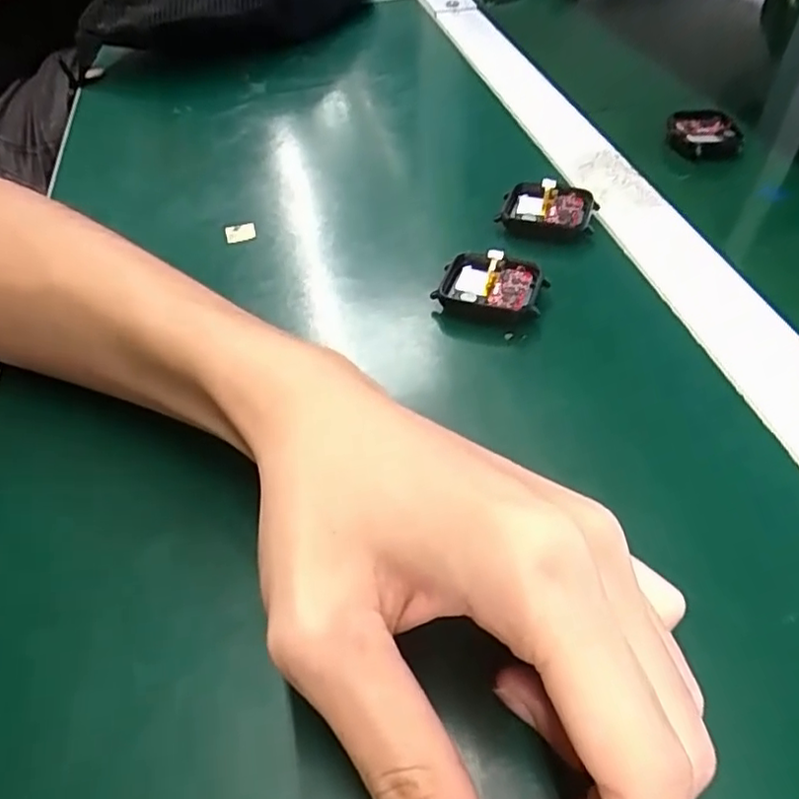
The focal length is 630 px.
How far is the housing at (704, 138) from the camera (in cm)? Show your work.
Endpoints: (666, 135), (743, 135)
Real size ≈ 4.7 cm
Size in the image = 743 - 666 = 77 px
Depth = focal length · real size / size in the image = 630 · 4.7 / 77 = 38.5 cm
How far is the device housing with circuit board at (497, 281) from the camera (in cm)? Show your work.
Endpoints: (438, 286), (548, 286)
Real size ≈ 5.0 cm
Size in the image = 548 - 438 = 110 px
Depth = focal length · real size / size in the image = 630 · 5.0 / 110 = 28.6 cm
